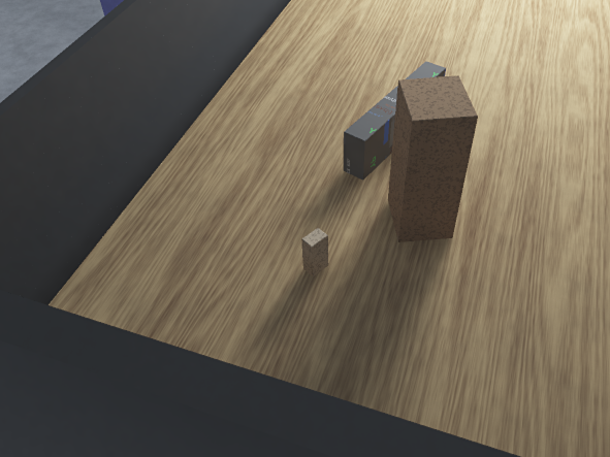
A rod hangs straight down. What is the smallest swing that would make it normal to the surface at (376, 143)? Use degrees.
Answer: 90
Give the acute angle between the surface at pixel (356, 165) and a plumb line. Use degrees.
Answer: 0
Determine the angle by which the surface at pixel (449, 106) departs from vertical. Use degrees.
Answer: 90
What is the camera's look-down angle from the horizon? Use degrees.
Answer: 47
